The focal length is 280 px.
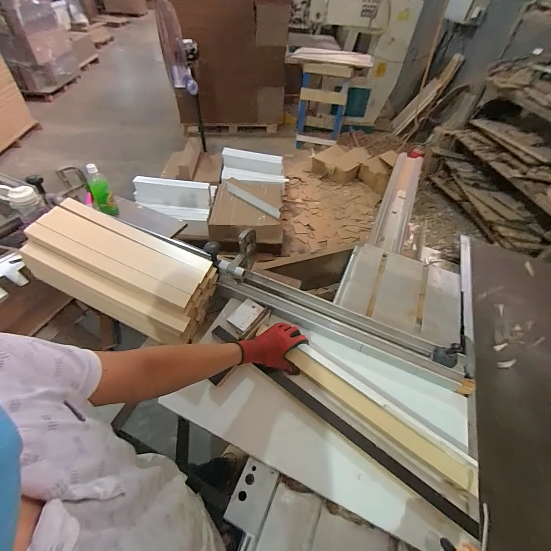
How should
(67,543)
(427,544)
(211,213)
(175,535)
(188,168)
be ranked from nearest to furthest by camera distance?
(67,543)
(175,535)
(427,544)
(211,213)
(188,168)

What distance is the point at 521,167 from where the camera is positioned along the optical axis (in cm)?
195.3

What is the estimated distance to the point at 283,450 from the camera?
601 mm

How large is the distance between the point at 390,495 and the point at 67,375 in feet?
2.018

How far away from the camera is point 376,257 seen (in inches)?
39.94

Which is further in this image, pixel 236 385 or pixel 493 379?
pixel 493 379

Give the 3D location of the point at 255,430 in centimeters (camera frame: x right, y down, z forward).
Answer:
(-4.5, 34.6, 62.0)

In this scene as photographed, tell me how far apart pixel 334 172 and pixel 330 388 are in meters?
2.495

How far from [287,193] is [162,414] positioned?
204.8 cm

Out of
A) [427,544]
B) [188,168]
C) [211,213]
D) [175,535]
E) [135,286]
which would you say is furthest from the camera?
[188,168]

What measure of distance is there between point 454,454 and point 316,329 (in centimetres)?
39.5

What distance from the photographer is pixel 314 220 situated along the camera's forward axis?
2.424 metres

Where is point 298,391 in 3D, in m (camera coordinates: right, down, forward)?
(0.053, 0.273, 0.651)

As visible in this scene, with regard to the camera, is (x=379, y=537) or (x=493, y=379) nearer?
(x=379, y=537)

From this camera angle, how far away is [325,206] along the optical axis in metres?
2.560

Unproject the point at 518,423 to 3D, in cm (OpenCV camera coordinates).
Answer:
(61.4, 37.4, 70.2)

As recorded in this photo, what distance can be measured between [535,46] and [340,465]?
282.0 centimetres

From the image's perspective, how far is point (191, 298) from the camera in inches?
27.51

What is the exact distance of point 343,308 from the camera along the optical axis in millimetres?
777

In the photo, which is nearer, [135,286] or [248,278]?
[135,286]

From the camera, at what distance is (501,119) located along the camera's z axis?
2.095 metres

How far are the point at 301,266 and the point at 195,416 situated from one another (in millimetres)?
1285

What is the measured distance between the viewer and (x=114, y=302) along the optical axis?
28.17 inches
